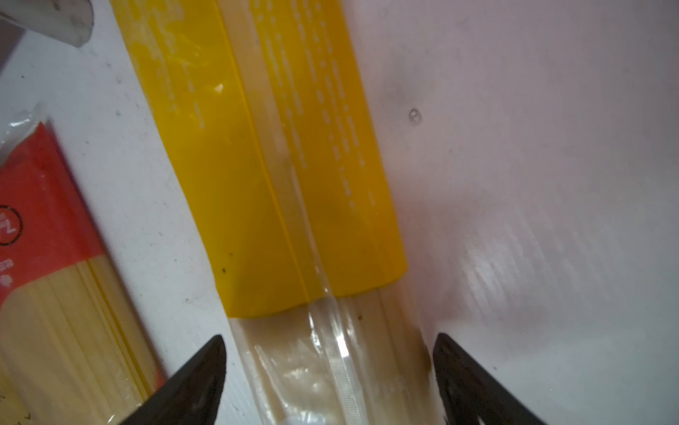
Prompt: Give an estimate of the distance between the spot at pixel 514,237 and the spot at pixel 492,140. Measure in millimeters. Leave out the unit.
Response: 37

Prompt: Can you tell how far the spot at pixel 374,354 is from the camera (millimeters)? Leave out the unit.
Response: 87

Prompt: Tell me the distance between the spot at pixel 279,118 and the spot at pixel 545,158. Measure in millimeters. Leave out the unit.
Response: 97

